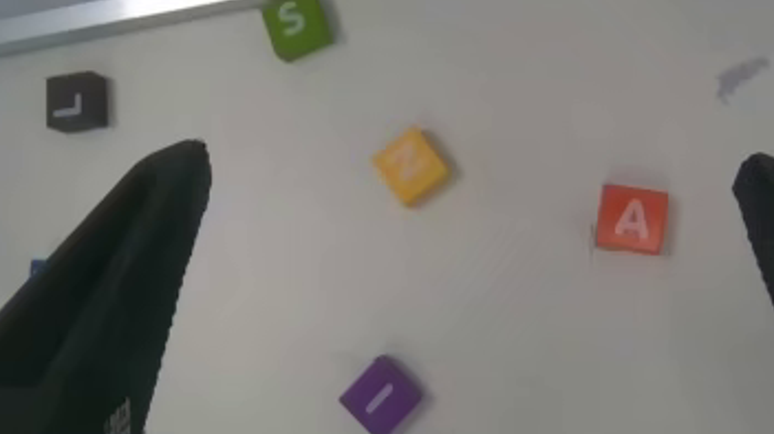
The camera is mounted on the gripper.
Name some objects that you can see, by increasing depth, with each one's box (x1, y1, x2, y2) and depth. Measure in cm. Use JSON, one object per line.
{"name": "red letter cube", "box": [595, 185, 668, 256], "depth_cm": 33.6}
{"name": "yellow letter cube", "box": [373, 128, 450, 207], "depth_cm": 35.8}
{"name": "black letter cube", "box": [46, 73, 108, 132], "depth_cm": 39.8}

